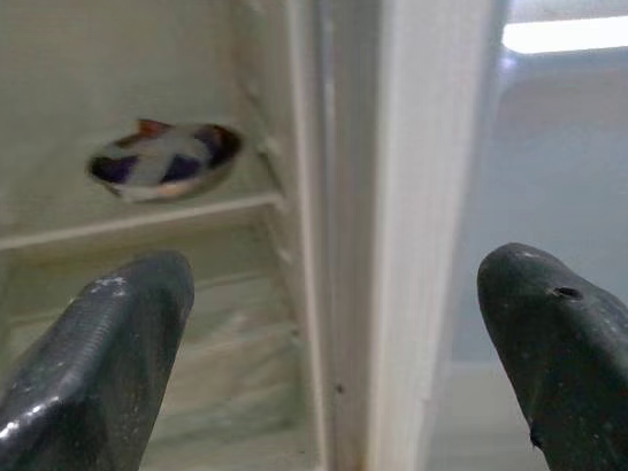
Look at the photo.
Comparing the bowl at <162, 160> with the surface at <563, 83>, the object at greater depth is the bowl at <162, 160>.
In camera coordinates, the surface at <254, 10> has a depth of 44.0 centimetres.
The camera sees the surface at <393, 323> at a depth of 35.3 centimetres.
